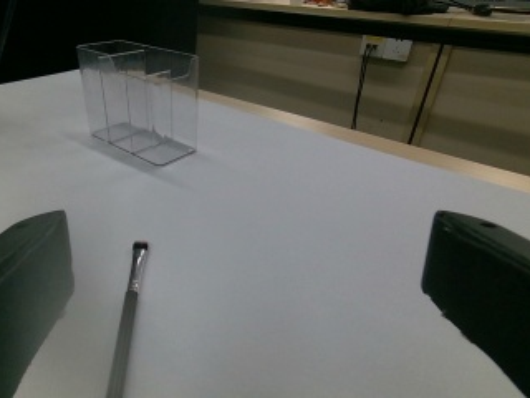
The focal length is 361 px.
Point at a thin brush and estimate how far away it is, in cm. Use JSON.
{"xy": [129, 322], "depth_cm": 20.1}
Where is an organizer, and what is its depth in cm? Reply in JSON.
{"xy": [139, 100], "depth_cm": 34.4}
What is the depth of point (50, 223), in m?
0.079
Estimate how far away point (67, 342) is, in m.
0.194
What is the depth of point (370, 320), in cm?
21.0
